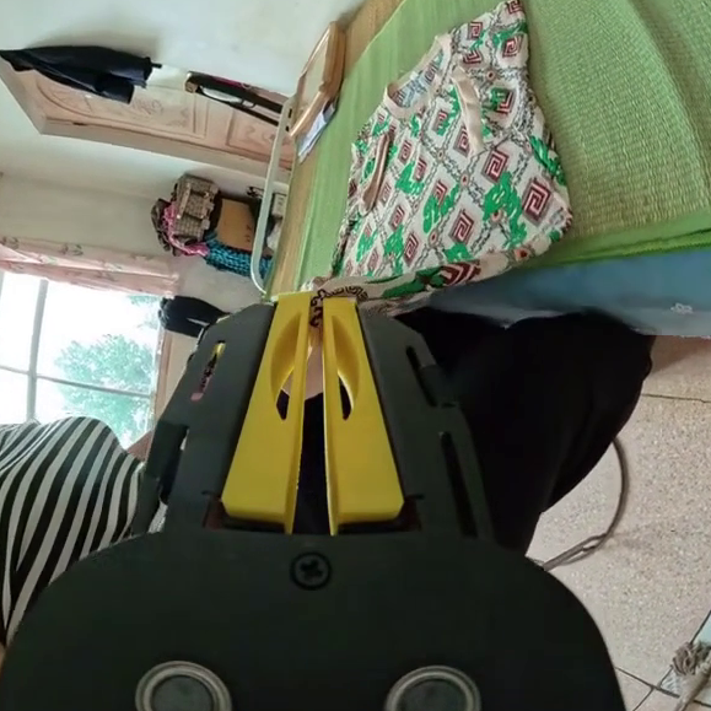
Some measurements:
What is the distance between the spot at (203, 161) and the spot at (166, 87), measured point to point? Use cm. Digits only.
89.2
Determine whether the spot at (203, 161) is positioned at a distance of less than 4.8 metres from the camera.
Yes
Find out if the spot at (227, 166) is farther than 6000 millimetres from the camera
No
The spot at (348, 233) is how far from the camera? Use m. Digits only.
0.846
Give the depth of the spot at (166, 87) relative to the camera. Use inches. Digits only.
59.2
